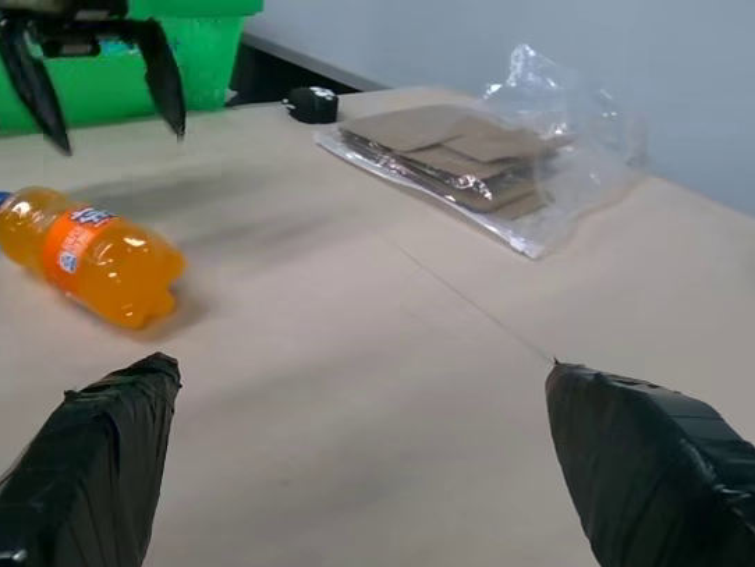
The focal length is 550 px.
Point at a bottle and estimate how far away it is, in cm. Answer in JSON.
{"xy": [117, 268], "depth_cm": 31.2}
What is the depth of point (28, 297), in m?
0.36
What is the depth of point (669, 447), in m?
0.07
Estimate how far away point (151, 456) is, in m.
0.09
